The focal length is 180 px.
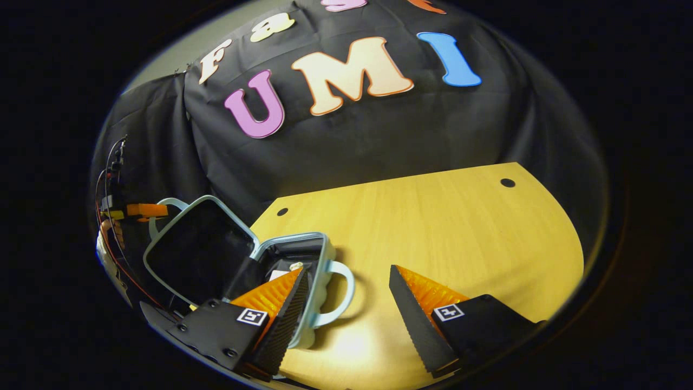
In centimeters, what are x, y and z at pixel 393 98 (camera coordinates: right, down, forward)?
(16.5, -40.1, 49.2)

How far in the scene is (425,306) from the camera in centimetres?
7.8

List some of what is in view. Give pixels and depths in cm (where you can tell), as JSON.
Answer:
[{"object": "white skin care bottle", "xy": [281, 273]}, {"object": "yellow table", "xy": [433, 227], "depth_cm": 39.9}]

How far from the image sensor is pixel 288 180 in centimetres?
78.7

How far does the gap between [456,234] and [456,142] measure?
16.24 inches

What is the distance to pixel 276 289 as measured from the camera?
10.5 centimetres

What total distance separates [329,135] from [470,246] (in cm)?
61.5

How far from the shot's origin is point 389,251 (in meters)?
0.388

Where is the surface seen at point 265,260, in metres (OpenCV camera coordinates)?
(-0.228, 0.194, 0.423)

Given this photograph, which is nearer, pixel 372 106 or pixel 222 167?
pixel 372 106

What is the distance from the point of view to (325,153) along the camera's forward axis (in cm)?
67.2

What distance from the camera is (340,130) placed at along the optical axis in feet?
1.976

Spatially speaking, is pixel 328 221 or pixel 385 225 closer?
pixel 385 225

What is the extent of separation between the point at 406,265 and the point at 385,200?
284 mm

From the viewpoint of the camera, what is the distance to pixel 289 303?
0.090m

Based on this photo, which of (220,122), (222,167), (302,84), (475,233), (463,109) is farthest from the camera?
(222,167)

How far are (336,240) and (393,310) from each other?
0.276 metres

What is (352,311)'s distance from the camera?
27.6cm
